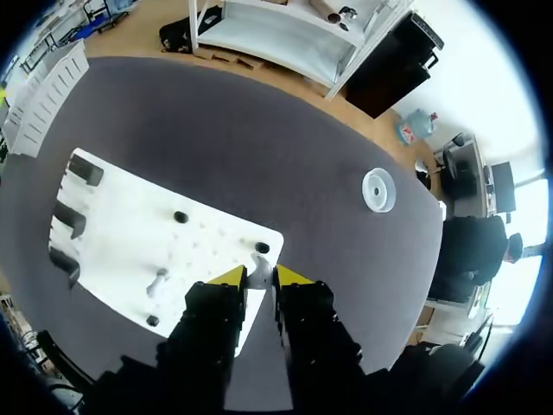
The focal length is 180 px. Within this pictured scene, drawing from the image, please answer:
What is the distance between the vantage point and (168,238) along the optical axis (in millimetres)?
156

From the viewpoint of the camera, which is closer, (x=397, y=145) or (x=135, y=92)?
(x=135, y=92)

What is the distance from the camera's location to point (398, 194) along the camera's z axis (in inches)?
9.39

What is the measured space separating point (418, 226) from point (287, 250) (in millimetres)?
263

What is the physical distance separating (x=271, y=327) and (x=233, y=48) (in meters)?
1.487

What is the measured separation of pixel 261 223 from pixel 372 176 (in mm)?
168

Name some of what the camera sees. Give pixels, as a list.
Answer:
- small pale earbud (257, 272)

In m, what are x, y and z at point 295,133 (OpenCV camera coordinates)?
(0.036, -0.082, 0.208)

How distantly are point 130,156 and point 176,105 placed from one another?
80 millimetres

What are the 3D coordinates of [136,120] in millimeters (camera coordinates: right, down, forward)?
(-157, -99, 167)

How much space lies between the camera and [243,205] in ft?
0.598

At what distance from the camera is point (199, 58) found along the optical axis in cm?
102.6

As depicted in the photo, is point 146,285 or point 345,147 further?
point 345,147

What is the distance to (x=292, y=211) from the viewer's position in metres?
0.193

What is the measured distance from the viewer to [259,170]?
0.626ft

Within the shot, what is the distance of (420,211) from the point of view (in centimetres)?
25.1

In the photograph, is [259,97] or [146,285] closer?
[146,285]

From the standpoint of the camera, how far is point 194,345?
5.0cm
